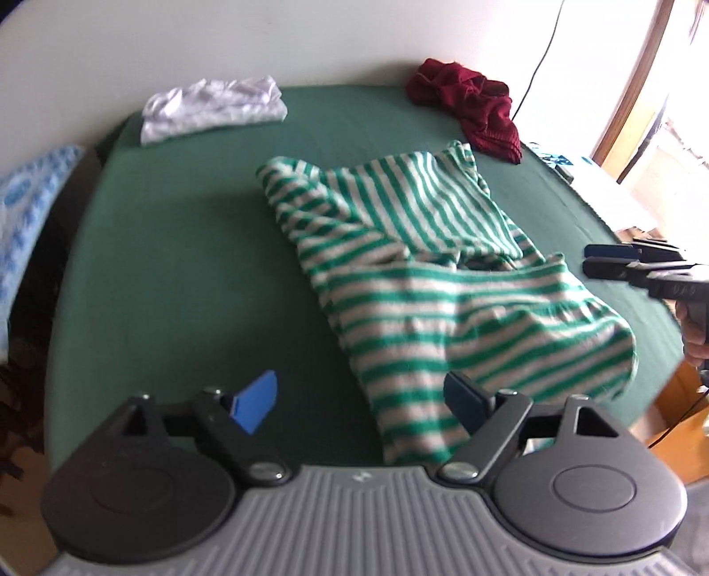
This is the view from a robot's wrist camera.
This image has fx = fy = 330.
distance camera to the crumpled dark red garment seen at (469, 106) = 603 mm.
farther item, the surface at (149, 455) vs the folded white garment seen at (212, 108) = The folded white garment seen at (212, 108).
the green-and-white striped garment seen at (421, 274) camera range = 245 mm.
